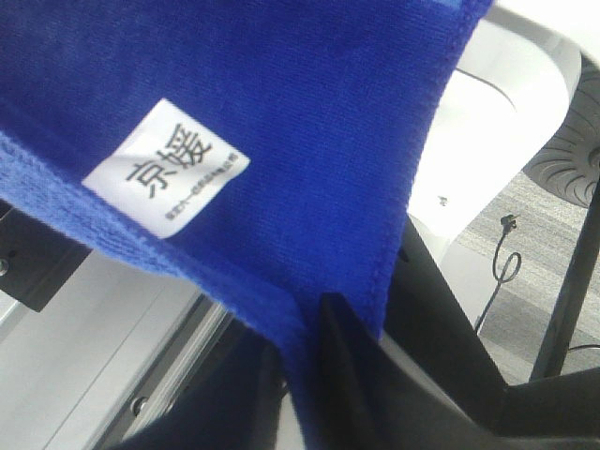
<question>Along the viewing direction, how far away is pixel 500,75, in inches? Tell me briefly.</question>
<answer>Pixel 500,75 appears at a camera distance of 11.7 in.</answer>
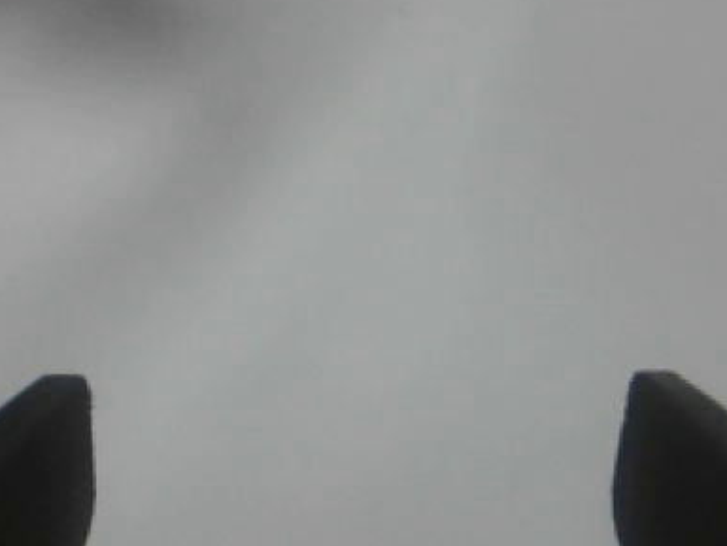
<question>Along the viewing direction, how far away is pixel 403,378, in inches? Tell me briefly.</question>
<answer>Pixel 403,378 appears at a camera distance of 17.1 in.</answer>
